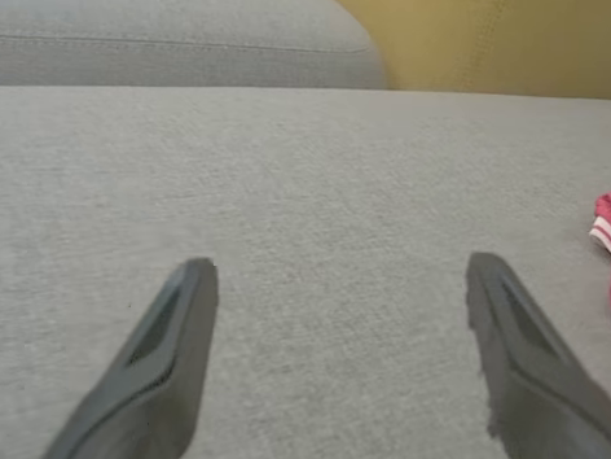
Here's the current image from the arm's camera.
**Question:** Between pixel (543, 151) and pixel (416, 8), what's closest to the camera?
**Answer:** Pixel (543, 151).

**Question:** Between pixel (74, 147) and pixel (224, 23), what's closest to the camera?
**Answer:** Pixel (74, 147).

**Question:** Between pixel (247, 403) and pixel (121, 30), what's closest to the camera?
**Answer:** Pixel (247, 403).

